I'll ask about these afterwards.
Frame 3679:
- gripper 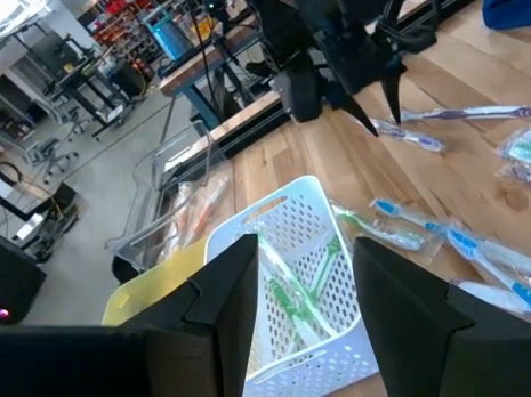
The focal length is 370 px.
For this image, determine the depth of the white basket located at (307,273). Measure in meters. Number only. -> 0.410
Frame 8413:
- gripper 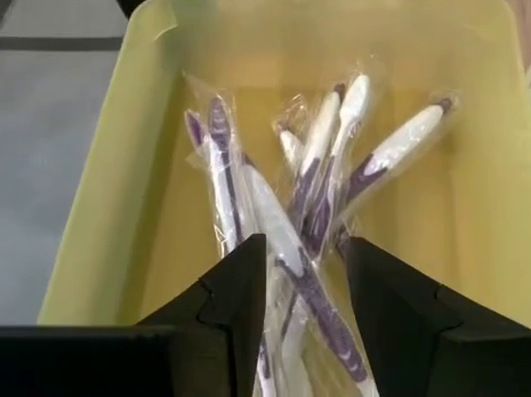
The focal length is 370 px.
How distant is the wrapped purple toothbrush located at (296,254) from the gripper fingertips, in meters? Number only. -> 0.055
